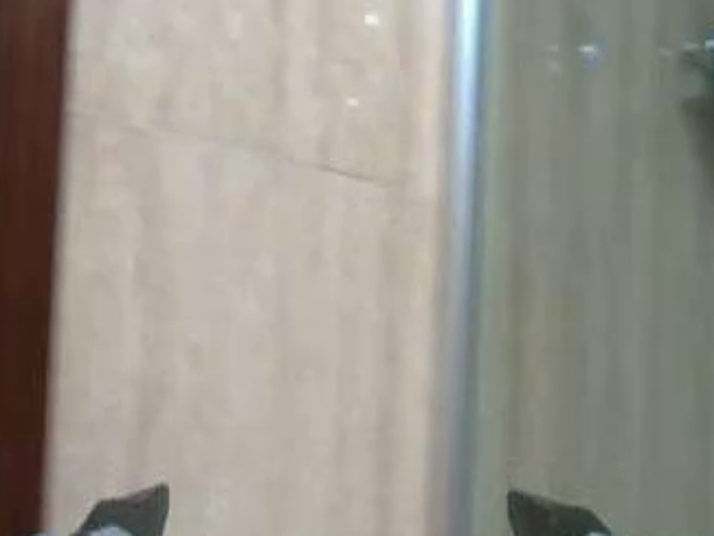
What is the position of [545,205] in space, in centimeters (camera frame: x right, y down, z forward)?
(24.9, -6.3, 97.2)

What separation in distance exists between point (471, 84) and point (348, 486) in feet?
1.439

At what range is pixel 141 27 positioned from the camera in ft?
2.424

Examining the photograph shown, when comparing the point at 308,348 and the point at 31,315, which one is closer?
the point at 31,315

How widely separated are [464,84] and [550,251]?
20.5 centimetres

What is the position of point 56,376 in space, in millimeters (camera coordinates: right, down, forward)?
(-289, 78, 670)

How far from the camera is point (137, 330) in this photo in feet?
2.386

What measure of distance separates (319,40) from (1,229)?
1.383ft

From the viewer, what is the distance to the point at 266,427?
823 mm

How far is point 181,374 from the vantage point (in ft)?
2.488

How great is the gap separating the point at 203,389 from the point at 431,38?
1.628 ft

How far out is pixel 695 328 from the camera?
879 millimetres

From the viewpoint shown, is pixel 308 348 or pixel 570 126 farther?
pixel 570 126

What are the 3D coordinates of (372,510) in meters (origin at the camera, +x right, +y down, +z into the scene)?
(0.019, 0.231, 0.918)

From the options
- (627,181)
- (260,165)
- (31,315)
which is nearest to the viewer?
(31,315)

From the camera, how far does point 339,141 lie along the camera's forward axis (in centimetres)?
90.3

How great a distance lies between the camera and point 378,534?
925 mm

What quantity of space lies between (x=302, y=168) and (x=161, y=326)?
0.751 ft

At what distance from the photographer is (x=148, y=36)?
0.744m

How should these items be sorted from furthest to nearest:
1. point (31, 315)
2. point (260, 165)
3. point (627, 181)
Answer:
point (627, 181) > point (260, 165) > point (31, 315)

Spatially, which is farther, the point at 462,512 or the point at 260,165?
the point at 462,512

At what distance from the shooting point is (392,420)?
0.944 meters

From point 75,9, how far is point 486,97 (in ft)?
1.805
